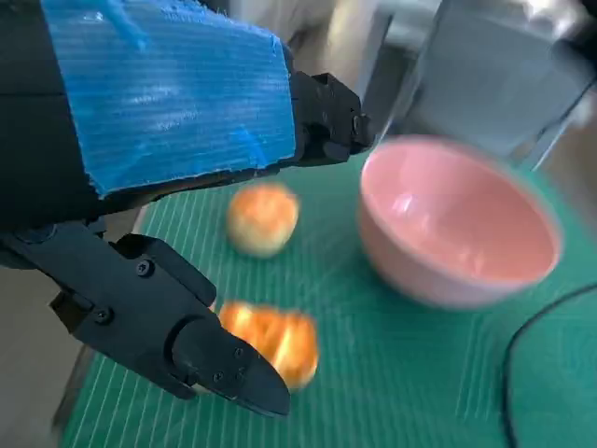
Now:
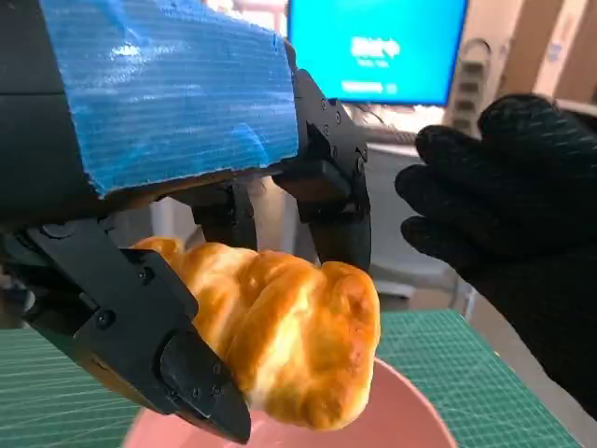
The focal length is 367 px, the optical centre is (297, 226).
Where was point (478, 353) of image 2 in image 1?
[553, 189]
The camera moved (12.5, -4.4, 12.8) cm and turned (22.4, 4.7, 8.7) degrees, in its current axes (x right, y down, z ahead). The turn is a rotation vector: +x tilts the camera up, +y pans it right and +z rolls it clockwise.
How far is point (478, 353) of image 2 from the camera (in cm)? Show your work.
Same point in image 1: (553, 189)
Lens distortion: small
With the camera's turn undone = (553, 189) rotated by (-22.4, -4.7, -8.7) degrees = (517, 297)
Parallax in y = 297 − 353 = -56 px
Pixels from centre = 297 − 226 = 71 px
Depth = (focal length × move down − pixels from centre × move ahead) ÷ parallax = (367 × (-4.4) − 71 × 12.8) ÷ (-56) = (-1614.8 − 908.8) ÷ (-56) = -2523.6 ÷ (-56) = 45.1 cm
